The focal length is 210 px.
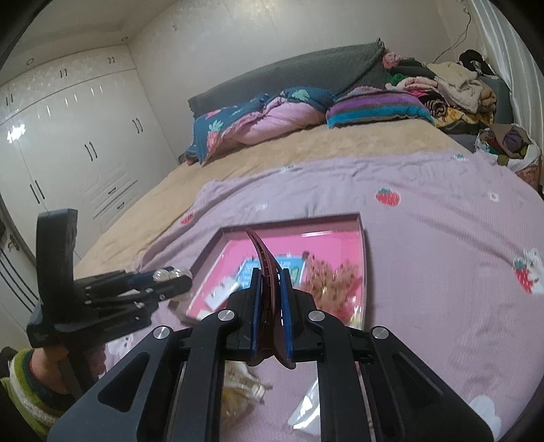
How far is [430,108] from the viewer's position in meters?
0.95

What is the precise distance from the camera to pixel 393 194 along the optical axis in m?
0.41

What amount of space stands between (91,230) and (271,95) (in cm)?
216.1

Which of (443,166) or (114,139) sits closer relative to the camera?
(443,166)

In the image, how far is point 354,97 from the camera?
3.175 ft

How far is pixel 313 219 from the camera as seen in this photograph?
39.0 cm

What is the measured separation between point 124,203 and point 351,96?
245.2cm

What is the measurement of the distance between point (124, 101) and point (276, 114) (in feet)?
7.38

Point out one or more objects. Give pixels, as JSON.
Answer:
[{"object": "maroon hair clip", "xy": [264, 262]}]

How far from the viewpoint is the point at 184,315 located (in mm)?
287

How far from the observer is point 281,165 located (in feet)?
2.64

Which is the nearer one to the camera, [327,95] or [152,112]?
[327,95]

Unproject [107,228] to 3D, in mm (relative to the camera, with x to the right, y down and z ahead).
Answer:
(-1777, 60, 1784)

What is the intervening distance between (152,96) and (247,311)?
3.24 m

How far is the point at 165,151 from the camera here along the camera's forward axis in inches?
101.33

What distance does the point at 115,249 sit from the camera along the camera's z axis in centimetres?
73.9

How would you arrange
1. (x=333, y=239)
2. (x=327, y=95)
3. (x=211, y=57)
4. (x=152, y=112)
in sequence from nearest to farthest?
(x=333, y=239) → (x=327, y=95) → (x=211, y=57) → (x=152, y=112)

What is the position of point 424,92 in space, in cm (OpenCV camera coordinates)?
(108.9, -92.5, 94.4)
